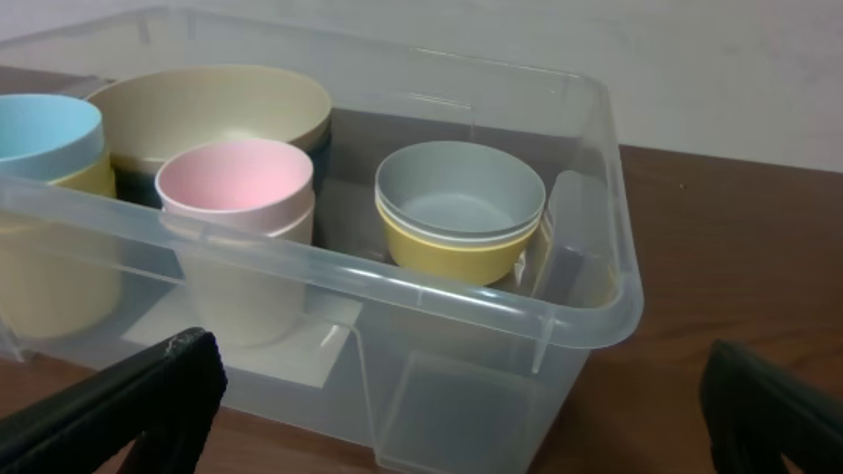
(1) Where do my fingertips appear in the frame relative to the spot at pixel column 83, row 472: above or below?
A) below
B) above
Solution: B)
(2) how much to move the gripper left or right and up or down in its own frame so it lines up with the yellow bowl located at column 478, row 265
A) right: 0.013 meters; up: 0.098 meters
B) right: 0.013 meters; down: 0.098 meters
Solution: B)
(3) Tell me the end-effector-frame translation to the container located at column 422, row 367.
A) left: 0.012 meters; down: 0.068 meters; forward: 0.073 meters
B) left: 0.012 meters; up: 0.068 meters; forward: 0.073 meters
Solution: A)
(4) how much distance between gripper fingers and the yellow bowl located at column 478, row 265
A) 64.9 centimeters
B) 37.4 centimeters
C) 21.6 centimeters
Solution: C)
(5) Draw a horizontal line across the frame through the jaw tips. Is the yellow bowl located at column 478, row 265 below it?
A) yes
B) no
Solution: B)
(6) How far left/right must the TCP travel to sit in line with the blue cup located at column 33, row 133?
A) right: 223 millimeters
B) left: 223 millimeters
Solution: B)
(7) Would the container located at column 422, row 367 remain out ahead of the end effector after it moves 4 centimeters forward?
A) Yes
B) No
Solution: A)
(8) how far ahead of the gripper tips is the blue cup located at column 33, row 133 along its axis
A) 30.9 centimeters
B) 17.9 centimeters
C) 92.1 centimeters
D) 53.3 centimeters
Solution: B)
